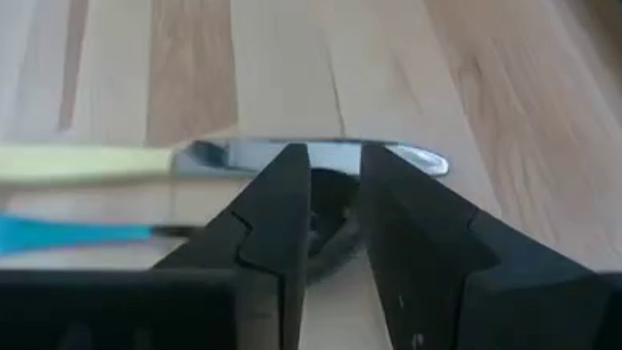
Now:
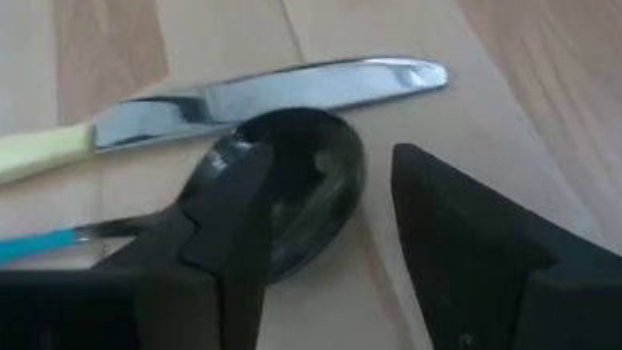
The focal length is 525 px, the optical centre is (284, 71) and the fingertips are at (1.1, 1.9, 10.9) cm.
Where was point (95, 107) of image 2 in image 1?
[177, 137]
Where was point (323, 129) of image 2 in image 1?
[350, 190]
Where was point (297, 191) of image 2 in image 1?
[326, 229]
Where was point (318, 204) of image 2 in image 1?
[339, 239]
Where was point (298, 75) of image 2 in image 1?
[339, 145]
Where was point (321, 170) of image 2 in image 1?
[345, 217]
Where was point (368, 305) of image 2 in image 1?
[364, 323]
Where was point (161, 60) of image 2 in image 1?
[234, 111]
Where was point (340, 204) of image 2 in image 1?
[352, 243]
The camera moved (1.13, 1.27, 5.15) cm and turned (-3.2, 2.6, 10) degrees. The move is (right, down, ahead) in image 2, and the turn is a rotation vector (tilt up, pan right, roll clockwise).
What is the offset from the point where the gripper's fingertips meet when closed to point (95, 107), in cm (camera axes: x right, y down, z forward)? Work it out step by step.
Same point in image 1: (177, 137)
Lens distortion: small
Without the rotation = (177, 137) rotated by (3.2, -2.6, -10) degrees = (163, 128)
Disparity in x = 163 - 95 = 68 px
Pixels from centre = 163 - 284 = -121 px
Depth = (focal length * move right - pixels from centre * move ahead) / disparity = (525 * 1.13 - (-121) * 5.15) / 68 = (593.25 - (-623.15)) / 68 = 1216.4 / 68 = 17.9 cm
Right of the camera = (x - centre x) * depth / focal length = (95 - 284) * 17.9 / 525 = -6.4 cm
Down from the camera = (y - centre y) * depth / focal length = (107 - 71) * 17.9 / 525 = 1.2 cm
Offset = (right, down, depth) - fingertips = (-6.4, 1.2, 17.9) - (1.1, 1.9, 10.9) = (-7.5, -0.7, 7.0) cm
Between the fingers? no
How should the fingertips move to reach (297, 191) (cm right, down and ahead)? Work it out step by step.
Same point in image 1: (326, 229)
Lens distortion: small
Without the rotation = (326, 229) rotated by (3.2, -2.6, -10) degrees = (326, 190)
Disparity in x = 326 - 297 = 29 px
Pixels from centre = 326 - 284 = 42 px
Depth = (focal length * move right - pixels from centre * move ahead) / disparity = (525 * 1.13 - 42 * 5.15) / 29 = (593.25 - 216.3) / 29 = 376.95 / 29 = 13.0 cm
Right of the camera = (x - centre x) * depth / focal length = (297 - 284) * 13.0 / 525 = 0.3 cm
Down from the camera = (y - centre y) * depth / focal length = (191 - 71) * 13.0 / 525 = 3.0 cm
Offset = (right, down, depth) - fingertips = (0.3, 3.0, 13.0) - (1.1, 1.9, 10.9) = (-0.8, 1.1, 2.1) cm
Between the fingers? no
